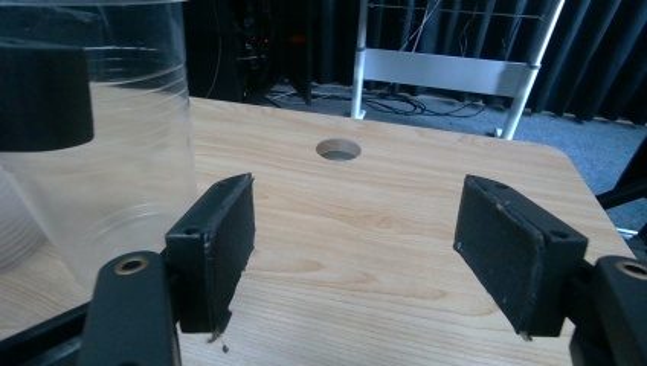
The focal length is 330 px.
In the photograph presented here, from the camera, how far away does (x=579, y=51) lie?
1.684 meters

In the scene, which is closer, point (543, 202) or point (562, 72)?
point (543, 202)

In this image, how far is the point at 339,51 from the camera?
6.867ft

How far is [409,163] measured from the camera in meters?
0.345

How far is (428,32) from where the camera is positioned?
185.6 centimetres

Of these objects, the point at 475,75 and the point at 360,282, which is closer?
the point at 360,282

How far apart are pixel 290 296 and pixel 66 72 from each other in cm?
17.6

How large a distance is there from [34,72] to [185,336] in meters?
0.167

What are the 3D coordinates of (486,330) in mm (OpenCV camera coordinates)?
(98, 88, 197)

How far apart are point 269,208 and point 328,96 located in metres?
1.858

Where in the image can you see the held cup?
(98,153)

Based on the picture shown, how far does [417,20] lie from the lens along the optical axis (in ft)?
6.080

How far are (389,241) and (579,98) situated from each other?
83.30 inches

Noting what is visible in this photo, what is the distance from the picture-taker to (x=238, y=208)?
0.091 meters

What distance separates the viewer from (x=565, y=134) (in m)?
1.696

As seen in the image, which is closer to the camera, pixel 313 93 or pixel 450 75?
pixel 450 75

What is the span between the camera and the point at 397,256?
242mm

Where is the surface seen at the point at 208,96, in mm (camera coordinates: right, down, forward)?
(-541, -413, 1570)
